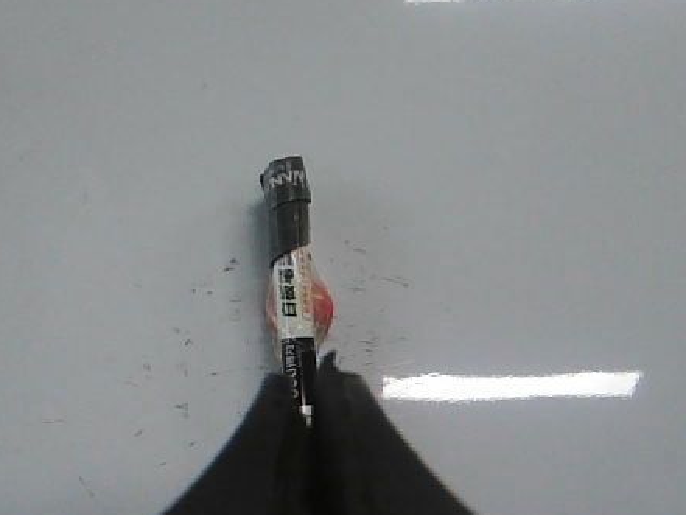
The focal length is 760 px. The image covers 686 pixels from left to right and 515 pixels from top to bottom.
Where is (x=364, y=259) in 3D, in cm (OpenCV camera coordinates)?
(1.0, 0.1, 35.1)

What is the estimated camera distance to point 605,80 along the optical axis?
1.224 feet

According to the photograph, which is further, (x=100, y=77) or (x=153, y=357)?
(x=100, y=77)

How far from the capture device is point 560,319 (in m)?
0.347

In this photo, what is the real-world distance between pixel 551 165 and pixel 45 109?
0.798 feet

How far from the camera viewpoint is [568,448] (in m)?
0.334

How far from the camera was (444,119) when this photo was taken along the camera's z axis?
1.205 ft

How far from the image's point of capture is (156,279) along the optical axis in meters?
0.348

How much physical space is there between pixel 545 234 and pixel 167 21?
211 mm

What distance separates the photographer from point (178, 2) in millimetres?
379

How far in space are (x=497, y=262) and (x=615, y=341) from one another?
62mm

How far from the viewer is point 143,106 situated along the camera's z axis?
0.367m

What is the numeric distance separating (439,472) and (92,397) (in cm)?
15.5

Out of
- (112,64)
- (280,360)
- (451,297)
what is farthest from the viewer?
(112,64)

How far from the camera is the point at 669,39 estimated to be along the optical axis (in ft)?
1.240

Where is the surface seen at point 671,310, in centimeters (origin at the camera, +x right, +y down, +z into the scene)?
(14.7, 2.4, 34.9)

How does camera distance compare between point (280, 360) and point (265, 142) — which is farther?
point (265, 142)

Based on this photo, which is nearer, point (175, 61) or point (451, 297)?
point (451, 297)

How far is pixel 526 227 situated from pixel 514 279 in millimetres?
25

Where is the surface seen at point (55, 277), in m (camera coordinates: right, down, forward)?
(-0.132, 0.009, 0.347)

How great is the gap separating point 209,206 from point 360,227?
0.072 meters

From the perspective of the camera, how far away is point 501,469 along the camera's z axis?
331 mm

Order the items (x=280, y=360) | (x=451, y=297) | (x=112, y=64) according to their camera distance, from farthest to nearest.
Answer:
1. (x=112, y=64)
2. (x=451, y=297)
3. (x=280, y=360)
